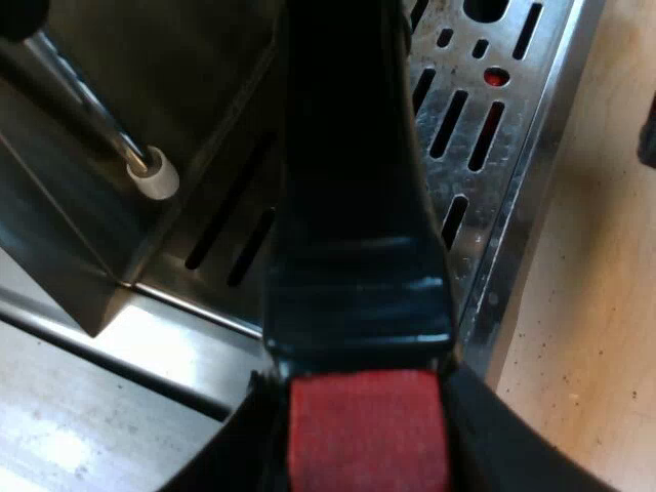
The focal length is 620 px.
1. Which sits further from the lens, the slotted drip tray near (492, 134) or the handle near (354, 206)?
The slotted drip tray.
2. Which sits further from the lens, the spot at pixel (543, 208) or the spot at pixel (388, 417)?
The spot at pixel (543, 208).
3. Which sits further from the lens, the spot at pixel (356, 273) or the spot at pixel (41, 201)?
The spot at pixel (41, 201).
4. Which sits further from the lens, the spot at pixel (30, 243) or the spot at pixel (139, 295)?
The spot at pixel (139, 295).
5. Can you tell how far the spot at pixel (33, 359) is from the camera (cm)?
Around 20.7cm.
6. How far would I have to move to get from the slotted drip tray near (492, 134) to the handle near (354, 206) in a straight line (cm)?
Around 15.7cm.
